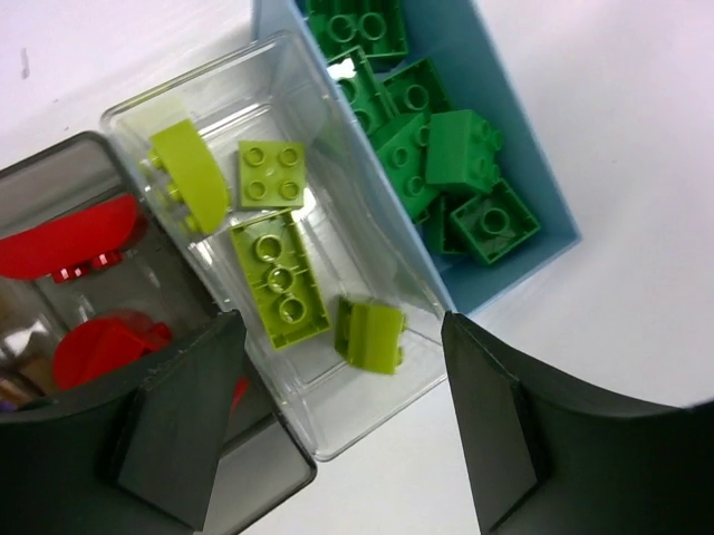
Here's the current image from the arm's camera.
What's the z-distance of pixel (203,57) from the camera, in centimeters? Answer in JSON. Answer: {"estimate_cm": 21.8}
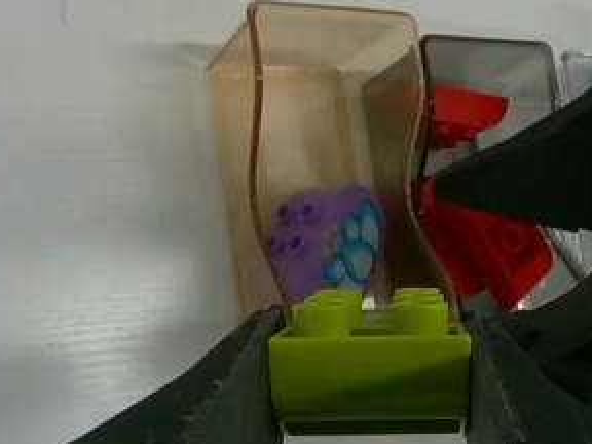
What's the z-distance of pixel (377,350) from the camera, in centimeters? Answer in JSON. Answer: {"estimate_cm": 13.1}
